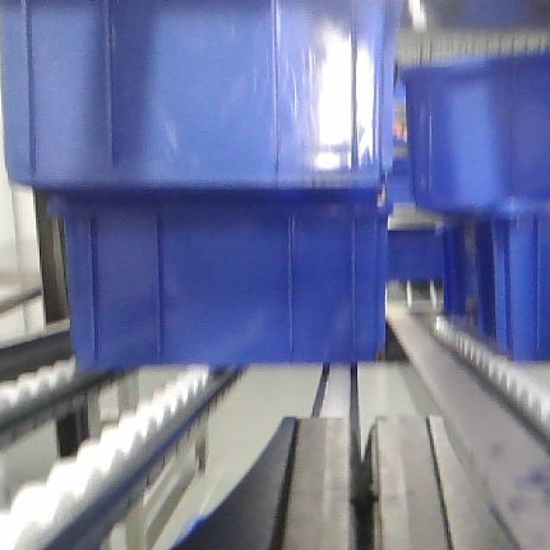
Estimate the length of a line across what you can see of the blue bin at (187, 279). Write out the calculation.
True span ~ 30.7 cm
Edge pixels: (68, 281), (384, 278)
Span in pixels = sqrt((384 - 68)**2 + (281 - 278)**2) = 316 px
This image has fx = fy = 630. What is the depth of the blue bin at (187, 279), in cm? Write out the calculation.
Distance from the camera = focal length * true span / span in pixels = 630 * 30.7 / 316 = 61.2 cm
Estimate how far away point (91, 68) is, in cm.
53.6
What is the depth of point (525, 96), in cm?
71.9
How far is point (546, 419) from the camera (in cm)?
44.6
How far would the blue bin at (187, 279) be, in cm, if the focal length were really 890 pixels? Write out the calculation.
Distance from the camera = focal length * true span / span in pixels = 890 * 30.7 / 316 = 86.5 cm
